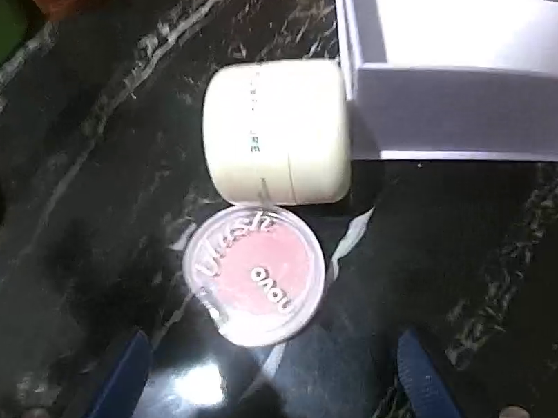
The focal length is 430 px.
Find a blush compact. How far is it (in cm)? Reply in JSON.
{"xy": [255, 285], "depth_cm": 14.4}
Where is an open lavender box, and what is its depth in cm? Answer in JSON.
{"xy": [540, 142], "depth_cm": 14.2}
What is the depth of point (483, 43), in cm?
16.4
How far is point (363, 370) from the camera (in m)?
0.134
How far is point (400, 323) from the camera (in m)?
0.137
